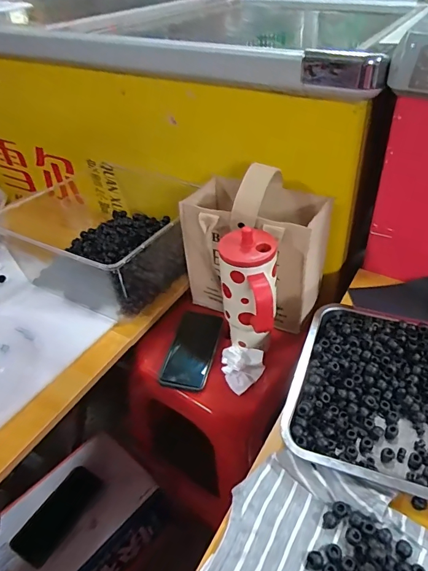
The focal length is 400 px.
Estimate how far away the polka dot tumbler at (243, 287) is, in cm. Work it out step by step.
Opposite edges: (247, 226), (247, 348)
Physical size: about 18.7 cm
Size in the image = 348 - 226 = 122 px
Depth = focal length * physical size / size in the image = 400 * 18.7 / 122 = 61.3 cm
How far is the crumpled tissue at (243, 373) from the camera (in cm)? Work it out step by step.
Opposite edges: (239, 346), (239, 395)
Physical size: about 8.1 cm
Size in the image = 395 - 346 = 49 px
Depth = focal length * physical size / size in the image = 400 * 8.1 / 49 = 66.1 cm
